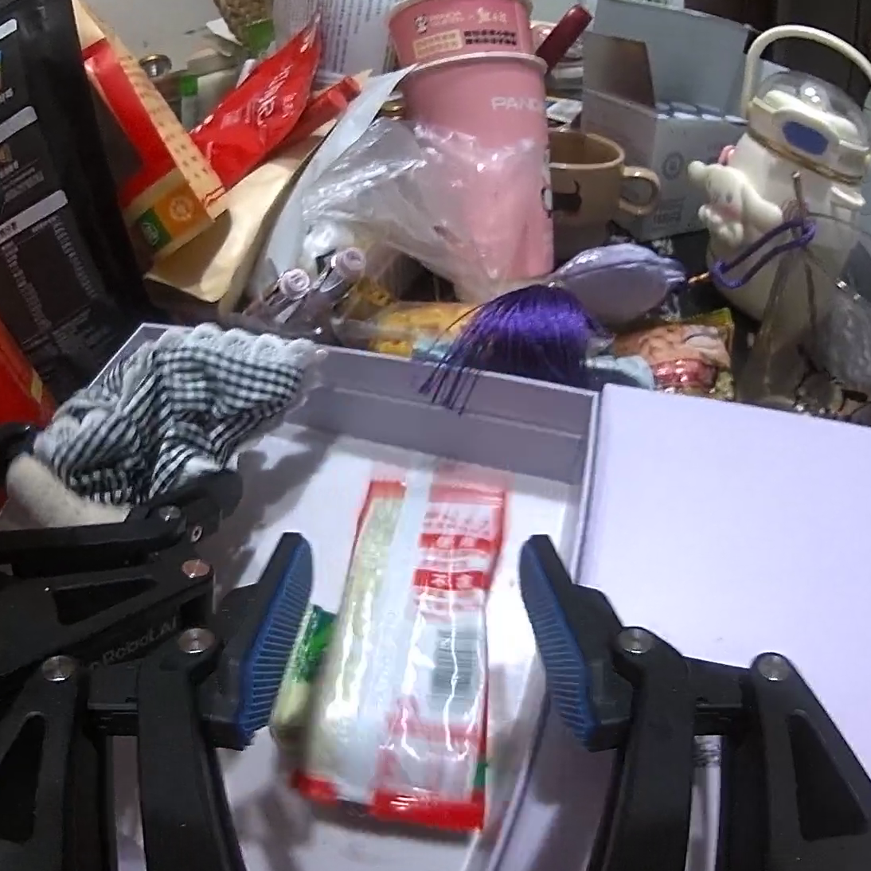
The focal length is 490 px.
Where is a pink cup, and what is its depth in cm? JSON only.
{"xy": [463, 16], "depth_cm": 18.6}
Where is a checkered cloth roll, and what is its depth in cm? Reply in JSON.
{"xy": [167, 419], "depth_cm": 15.2}
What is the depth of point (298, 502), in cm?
20.9
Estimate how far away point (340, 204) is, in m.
0.159
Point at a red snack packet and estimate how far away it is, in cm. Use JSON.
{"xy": [255, 117], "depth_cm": 27.2}
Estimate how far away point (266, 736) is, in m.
0.145
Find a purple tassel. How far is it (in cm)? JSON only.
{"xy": [534, 333], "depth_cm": 17.3}
